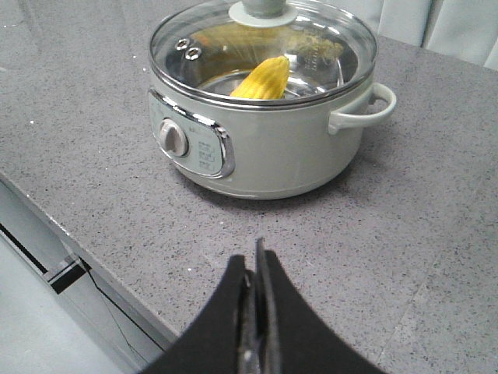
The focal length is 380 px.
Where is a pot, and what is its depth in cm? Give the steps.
Pixel: (246, 148)
Edges: (149, 99), (395, 99)
Apparent size = 395 - 149 = 246 px
Real size: about 23.7 cm
Depth = focal length * real size / apparent size = 380 * 23.7 / 246 = 36.6 cm
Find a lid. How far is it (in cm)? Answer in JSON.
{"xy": [322, 50], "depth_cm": 44.9}
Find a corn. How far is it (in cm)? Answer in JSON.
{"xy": [265, 83], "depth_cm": 43.7}
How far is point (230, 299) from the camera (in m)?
0.09
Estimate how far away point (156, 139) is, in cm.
41.5
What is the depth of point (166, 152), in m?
0.41
